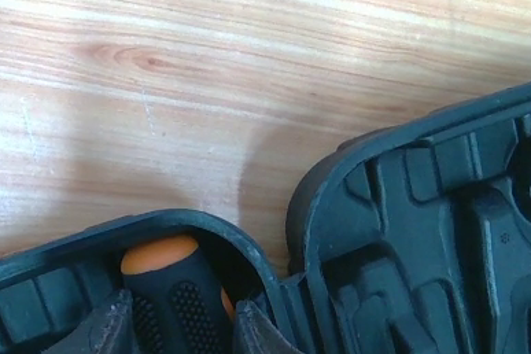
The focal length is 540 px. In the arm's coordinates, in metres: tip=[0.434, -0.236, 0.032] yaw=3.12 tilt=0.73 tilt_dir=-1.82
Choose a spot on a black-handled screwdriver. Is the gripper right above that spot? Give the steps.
Black-handled screwdriver: at (183, 310)
Going straight down, the gripper lands at: (169, 287)
Error right in the image ≈ -0.002 m
Error up in the image ≈ 0.004 m
Image right, in the arm's axes = (cos(yaw), sin(yaw)) = (cos(3.12), sin(3.12)) = (-1.000, 0.022)
Image up, in the arm's axes = (-sin(yaw), cos(yaw)) = (-0.022, -1.000)
Move = error right × image right + error up × image up = -0.002 × (-1.000, 0.022) + 0.004 × (-0.022, -1.000) = (0.002, -0.004) m
Goal = tip + move = (0.434, -0.236) + (0.002, -0.004) = (0.436, -0.240) m
Length of the move = √(0.002² + (-0.004)²) = 0.004 m
Lined up (within 0.02 m)? 0.004 < 0.02, so yes
